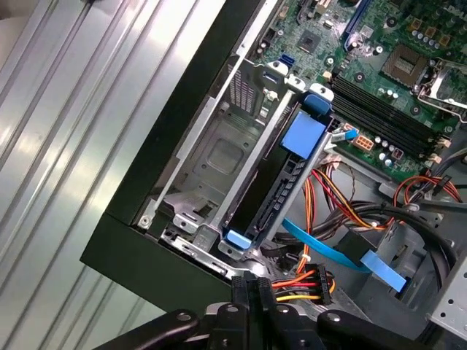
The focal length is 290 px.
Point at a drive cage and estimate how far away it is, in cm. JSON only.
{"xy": [211, 157], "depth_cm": 34.9}
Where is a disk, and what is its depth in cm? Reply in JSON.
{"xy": [281, 183], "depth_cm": 19.8}
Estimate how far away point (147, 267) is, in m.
0.18
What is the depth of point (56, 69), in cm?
35.7
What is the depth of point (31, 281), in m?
0.36
